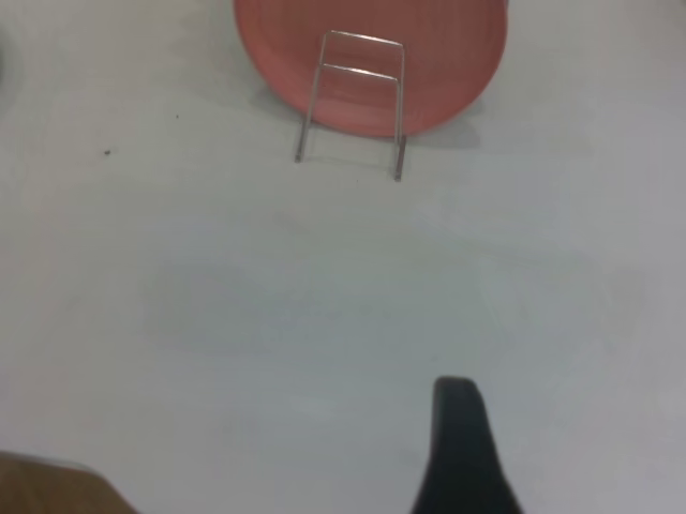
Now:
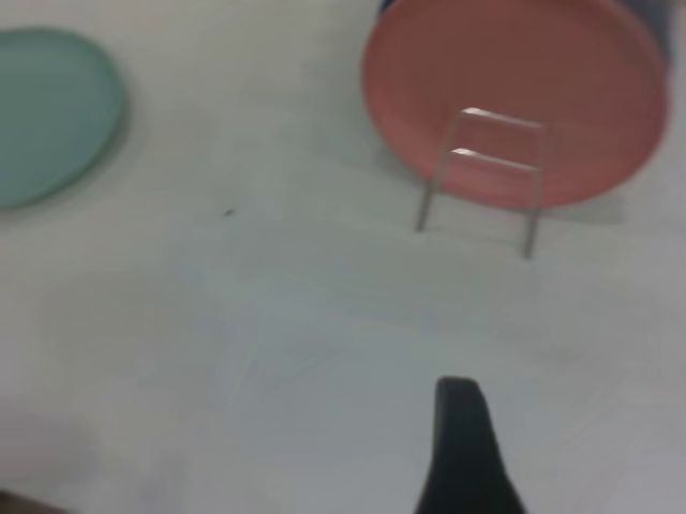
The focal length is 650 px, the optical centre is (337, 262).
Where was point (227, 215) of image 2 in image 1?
[106, 154]
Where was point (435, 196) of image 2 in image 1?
[311, 128]
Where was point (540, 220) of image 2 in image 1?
[408, 145]
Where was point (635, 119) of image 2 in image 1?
[480, 40]
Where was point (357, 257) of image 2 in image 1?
[240, 187]
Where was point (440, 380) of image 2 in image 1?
[324, 288]
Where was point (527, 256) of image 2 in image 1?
[398, 178]
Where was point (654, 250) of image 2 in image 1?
[507, 168]
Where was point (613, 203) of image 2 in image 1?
[470, 132]
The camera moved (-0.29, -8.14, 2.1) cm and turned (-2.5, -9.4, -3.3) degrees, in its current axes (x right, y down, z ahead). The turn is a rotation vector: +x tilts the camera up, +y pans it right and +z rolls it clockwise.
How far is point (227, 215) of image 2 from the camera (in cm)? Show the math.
In image 1: (106, 154)
Lens distortion: small
Corrected for the turn = (106, 154) rotated by (2.5, 9.4, 3.3) degrees = (226, 120)
Disparity in y = 120 − 215 = -95 px
Pixels from centre = 120 − 262 = -142 px
Depth = (focal length × move down − pixels from centre × move ahead) / disparity = (650 × (-8.14) − (-142) × 2.1) / (-95) = (-5291 − (-298.2)) / (-95) = -4992.8 / (-95) = 52.6 cm
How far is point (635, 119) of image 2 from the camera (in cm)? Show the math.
In image 1: (480, 40)
Lens distortion: small
Corrected for the turn = (480, 40) rotated by (2.5, 9.4, 3.3) degrees = (615, 7)
Disparity in y = 7 − 119 = -112 px
Pixels from centre = 7 − 262 = -255 px
Depth = (focal length × move down − pixels from centre × move ahead) / disparity = (650 × (-8.14) − (-255) × 2.1) / (-112) = (-5291 − (-535.5)) / (-112) = -4755.5 / (-112) = 42.5 cm
